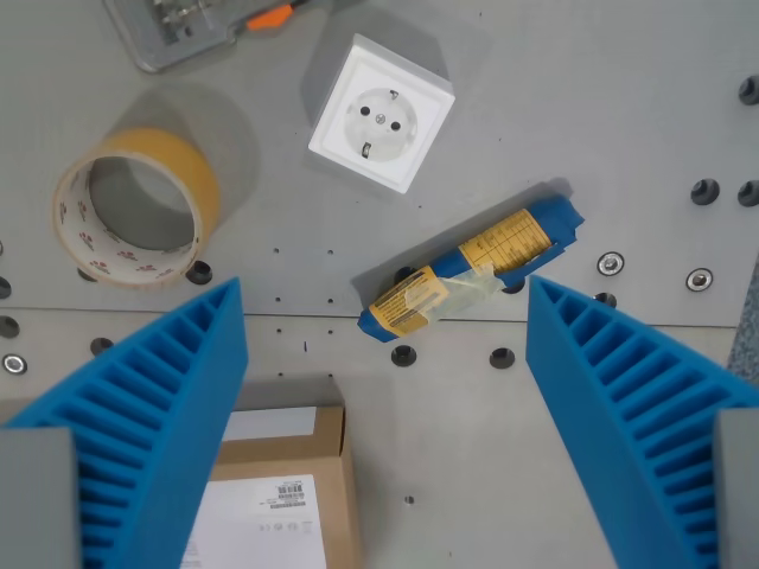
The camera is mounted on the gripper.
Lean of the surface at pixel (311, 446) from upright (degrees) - 1°
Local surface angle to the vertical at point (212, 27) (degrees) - 80°
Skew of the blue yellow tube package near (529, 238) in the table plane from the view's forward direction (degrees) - 60°
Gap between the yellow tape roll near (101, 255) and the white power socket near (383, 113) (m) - 0.070 metres
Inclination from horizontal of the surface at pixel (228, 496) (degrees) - 0°
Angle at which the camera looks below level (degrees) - 64°
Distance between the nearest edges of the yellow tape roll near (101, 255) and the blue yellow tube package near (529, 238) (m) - 0.107 metres
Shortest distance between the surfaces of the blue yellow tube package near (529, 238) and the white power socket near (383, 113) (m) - 0.061 metres
